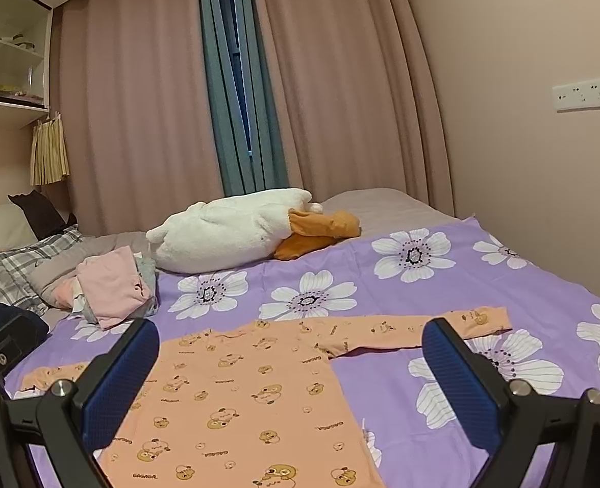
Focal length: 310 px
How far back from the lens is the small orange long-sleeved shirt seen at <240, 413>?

Around 40.1 cm

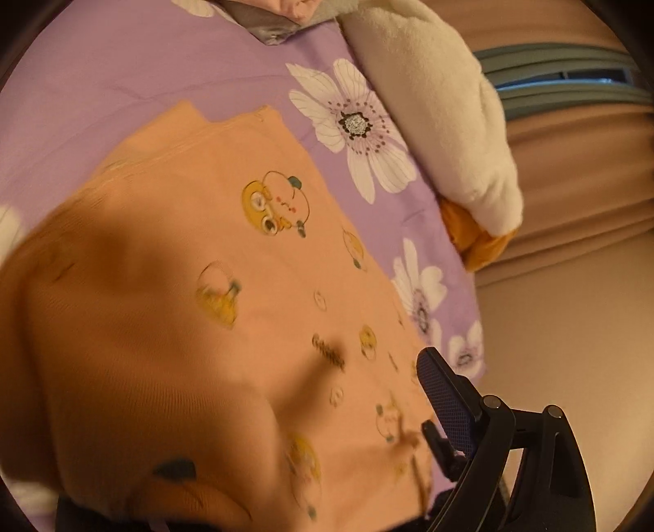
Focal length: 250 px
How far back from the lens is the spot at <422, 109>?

Around 29.2 cm

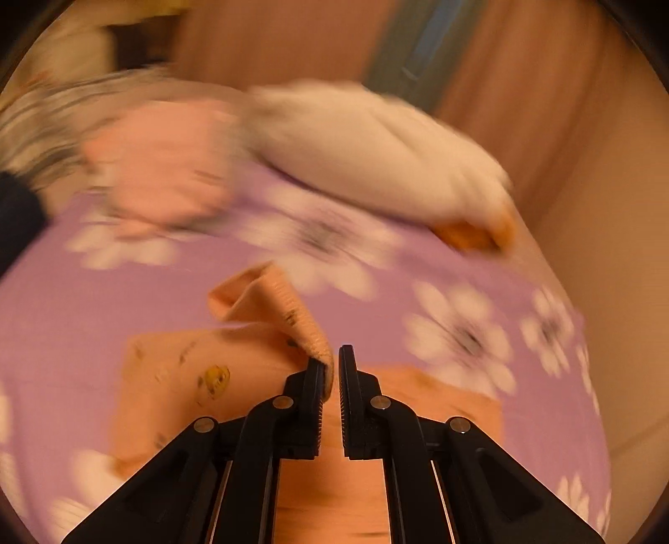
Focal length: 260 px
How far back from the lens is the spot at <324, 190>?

Around 43.8 cm

